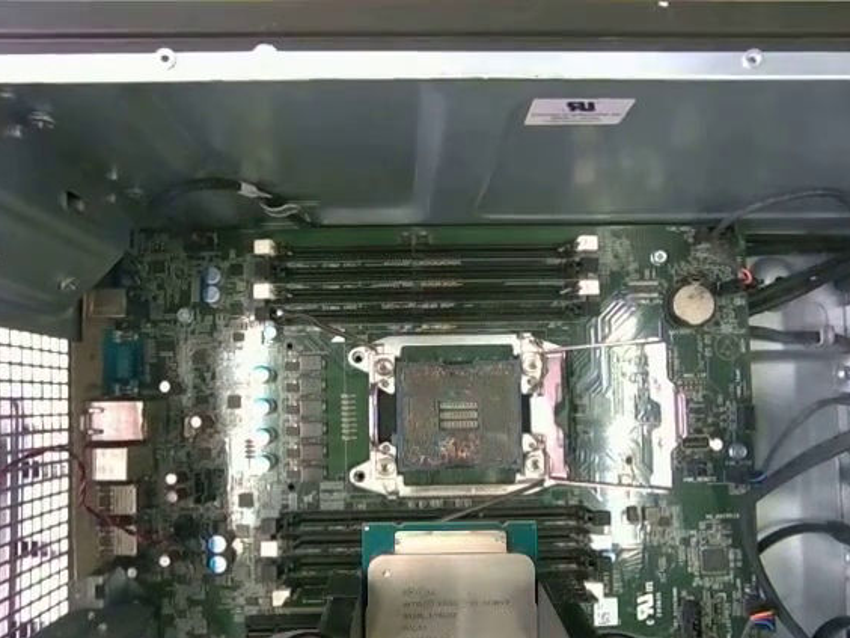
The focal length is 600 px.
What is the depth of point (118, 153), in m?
0.20
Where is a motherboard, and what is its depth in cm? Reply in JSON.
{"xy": [312, 383], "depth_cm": 27.9}
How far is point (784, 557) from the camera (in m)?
0.30
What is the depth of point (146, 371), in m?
0.28
